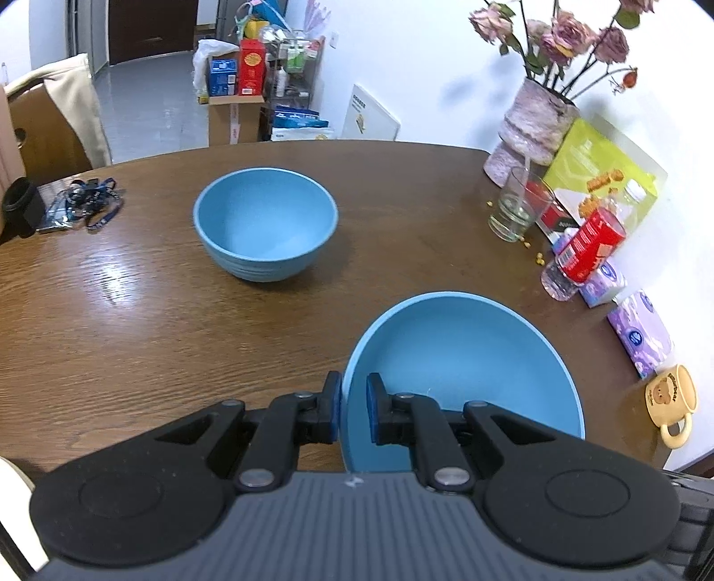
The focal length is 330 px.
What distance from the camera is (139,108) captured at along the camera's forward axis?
200.7 centimetres

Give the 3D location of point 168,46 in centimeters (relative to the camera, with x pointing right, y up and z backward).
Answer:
(-240.8, 322.3, -282.9)

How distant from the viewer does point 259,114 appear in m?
1.623

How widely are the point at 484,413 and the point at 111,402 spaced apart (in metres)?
0.313

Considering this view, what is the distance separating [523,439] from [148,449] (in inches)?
3.76

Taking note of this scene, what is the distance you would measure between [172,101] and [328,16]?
5.186 feet

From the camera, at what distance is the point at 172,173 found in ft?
1.439

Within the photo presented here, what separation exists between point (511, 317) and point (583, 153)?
52.3 centimetres

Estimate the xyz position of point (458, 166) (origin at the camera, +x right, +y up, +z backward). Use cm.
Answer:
(21.7, 27.9, -64.6)

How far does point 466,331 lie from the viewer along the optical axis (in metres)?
0.200

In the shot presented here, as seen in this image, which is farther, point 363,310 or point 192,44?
point 192,44

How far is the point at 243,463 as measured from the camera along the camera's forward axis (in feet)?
0.206

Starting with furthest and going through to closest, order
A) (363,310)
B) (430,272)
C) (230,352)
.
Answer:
(430,272) → (363,310) → (230,352)

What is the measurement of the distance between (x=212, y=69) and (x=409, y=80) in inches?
44.74

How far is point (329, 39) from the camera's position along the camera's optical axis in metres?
1.422

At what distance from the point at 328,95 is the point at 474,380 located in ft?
5.927

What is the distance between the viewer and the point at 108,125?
1.793 m

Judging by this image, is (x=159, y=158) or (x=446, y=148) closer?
(x=159, y=158)

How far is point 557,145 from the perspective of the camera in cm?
52.4

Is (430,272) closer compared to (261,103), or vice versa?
(430,272)

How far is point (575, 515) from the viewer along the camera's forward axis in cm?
4.1

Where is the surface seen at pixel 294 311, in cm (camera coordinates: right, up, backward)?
(-6.5, -1.4, -34.9)

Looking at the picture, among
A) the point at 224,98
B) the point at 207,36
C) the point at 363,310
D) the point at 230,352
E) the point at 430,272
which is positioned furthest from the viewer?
the point at 207,36
